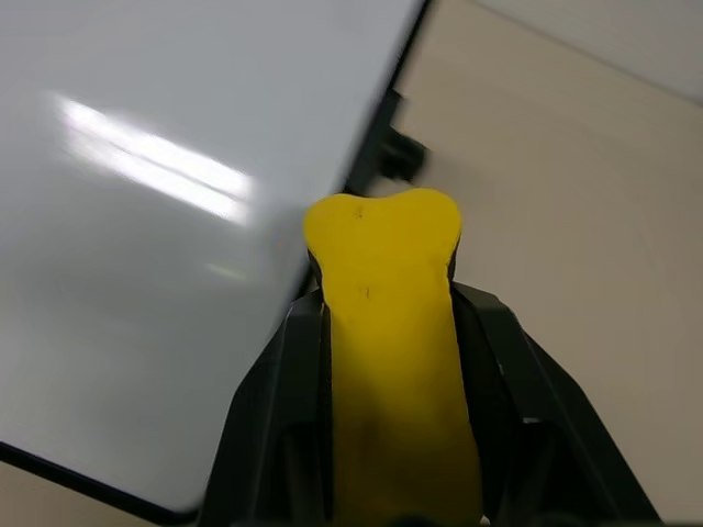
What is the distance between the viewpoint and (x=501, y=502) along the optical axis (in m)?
0.067

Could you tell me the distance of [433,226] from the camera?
101 millimetres

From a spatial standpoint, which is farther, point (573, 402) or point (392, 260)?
point (392, 260)

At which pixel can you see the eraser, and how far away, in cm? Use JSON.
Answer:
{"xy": [386, 329], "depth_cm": 8.6}

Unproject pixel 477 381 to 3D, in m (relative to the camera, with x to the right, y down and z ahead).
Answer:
(0.023, 0.021, 0.076)

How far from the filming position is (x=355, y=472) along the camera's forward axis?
7.3cm

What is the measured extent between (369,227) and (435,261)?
17 mm

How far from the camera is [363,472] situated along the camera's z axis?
2.88 inches

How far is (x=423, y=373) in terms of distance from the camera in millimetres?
81

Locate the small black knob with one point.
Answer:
[402,155]

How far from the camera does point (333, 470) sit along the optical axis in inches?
2.83

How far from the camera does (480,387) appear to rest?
7.4 centimetres

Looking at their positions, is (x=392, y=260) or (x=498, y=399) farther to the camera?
(x=392, y=260)

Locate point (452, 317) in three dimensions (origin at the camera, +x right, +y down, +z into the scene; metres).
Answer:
(0.021, 0.011, 0.087)

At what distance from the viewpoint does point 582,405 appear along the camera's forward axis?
0.065 meters

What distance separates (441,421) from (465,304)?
0.023 meters
